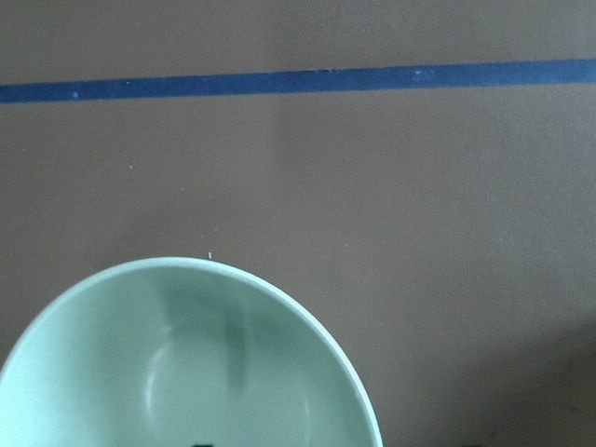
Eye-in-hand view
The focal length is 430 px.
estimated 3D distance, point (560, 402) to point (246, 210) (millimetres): 151
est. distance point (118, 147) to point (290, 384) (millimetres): 135
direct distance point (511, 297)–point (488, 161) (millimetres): 57
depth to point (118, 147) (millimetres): 207
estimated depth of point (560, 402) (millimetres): 170
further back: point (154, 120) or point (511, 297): point (154, 120)
